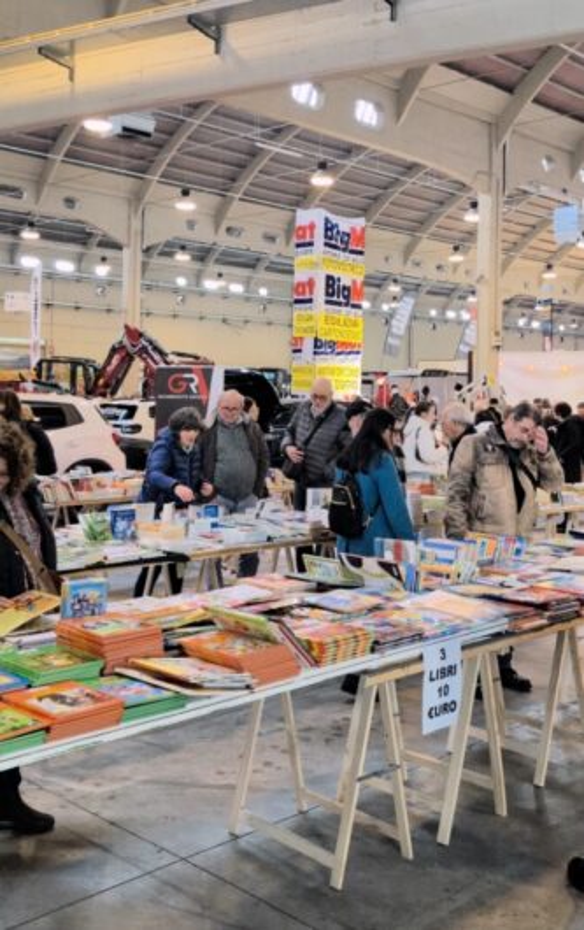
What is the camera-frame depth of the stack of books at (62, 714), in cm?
216.6
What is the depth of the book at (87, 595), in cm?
293.2
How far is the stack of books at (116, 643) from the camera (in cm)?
257.8
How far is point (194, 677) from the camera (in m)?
2.416
